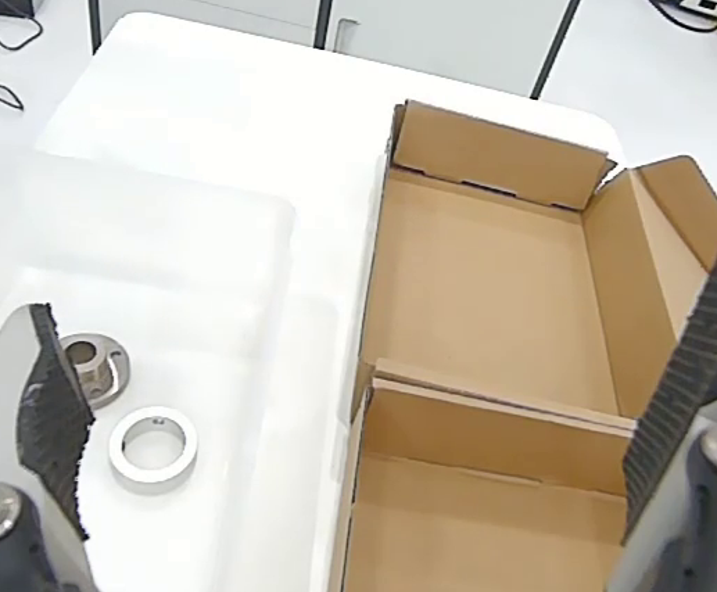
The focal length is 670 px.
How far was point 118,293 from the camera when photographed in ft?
1.589

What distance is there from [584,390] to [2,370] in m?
0.466

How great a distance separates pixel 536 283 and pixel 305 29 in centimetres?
67.5

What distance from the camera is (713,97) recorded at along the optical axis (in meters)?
2.706

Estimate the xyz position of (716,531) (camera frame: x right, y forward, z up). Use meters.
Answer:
(0.038, 0.069, -0.025)

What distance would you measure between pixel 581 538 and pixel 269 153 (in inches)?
16.62

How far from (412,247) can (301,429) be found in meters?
0.204

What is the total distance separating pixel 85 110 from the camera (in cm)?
61.9

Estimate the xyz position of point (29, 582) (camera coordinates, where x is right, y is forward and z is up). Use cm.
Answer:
(-3.5, 7.4, -3.0)

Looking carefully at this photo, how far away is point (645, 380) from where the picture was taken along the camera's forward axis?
0.482 m

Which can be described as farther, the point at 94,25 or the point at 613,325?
the point at 94,25

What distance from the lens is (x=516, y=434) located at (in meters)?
0.411

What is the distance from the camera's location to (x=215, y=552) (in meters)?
0.380

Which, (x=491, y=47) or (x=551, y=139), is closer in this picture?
(x=551, y=139)

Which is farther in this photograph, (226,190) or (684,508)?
(226,190)

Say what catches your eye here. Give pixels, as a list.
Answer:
- small metal ring (154, 481)
- flanged bushing (92, 368)

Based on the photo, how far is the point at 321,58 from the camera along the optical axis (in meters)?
0.763

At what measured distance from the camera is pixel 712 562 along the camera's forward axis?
6.7 centimetres
